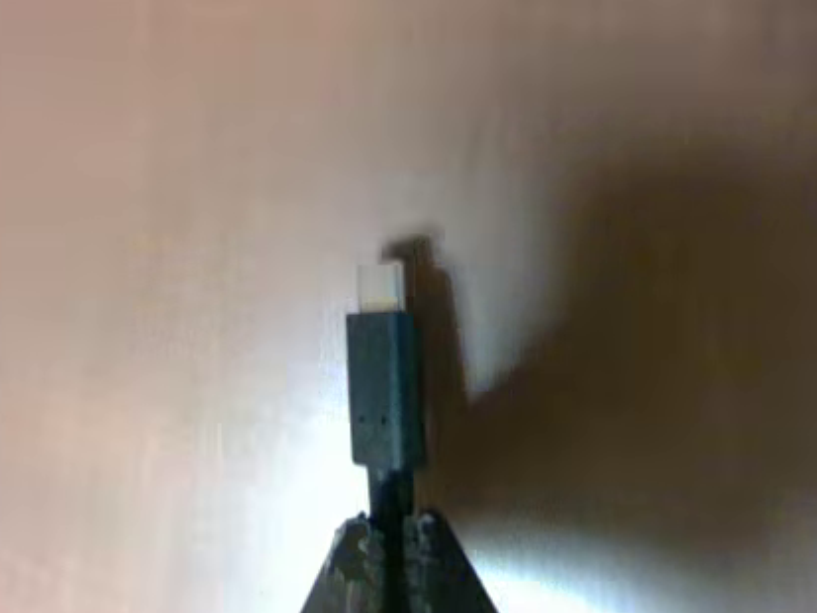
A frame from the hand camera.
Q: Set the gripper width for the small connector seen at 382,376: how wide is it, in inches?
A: 0.4 inches, roughly.
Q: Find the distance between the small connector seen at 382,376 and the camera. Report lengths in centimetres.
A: I'd estimate 9.3 centimetres.
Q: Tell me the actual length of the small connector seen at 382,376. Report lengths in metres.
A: Somewhere around 0.031 metres.
